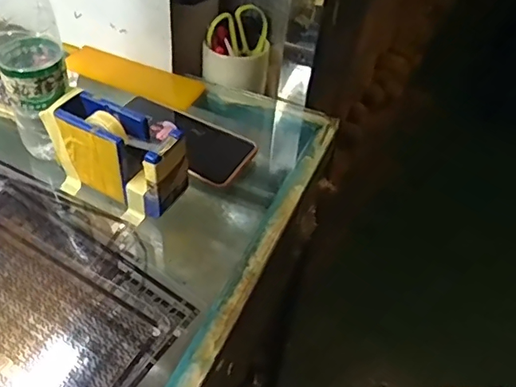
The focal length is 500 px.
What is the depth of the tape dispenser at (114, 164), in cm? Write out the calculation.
Opposite edges: (40, 116), (188, 170)
Actual size: about 14.8 cm
Size in pixels = sqrt((188 - 40)^2 + (170 - 116)^2) = 158 px
Depth = focal length * actual size / size in pixels = 500 * 14.8 / 158 = 46.8 cm
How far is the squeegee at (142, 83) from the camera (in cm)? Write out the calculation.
Opposite edges: (67, 58), (198, 98)
Actual size: about 17.8 cm
Size in pixels = sqrt((198 - 67)^2 + (98 - 58)^2) = 137 px
Depth = focal length * actual size / size in pixels = 500 * 17.8 / 137 = 65.0 cm
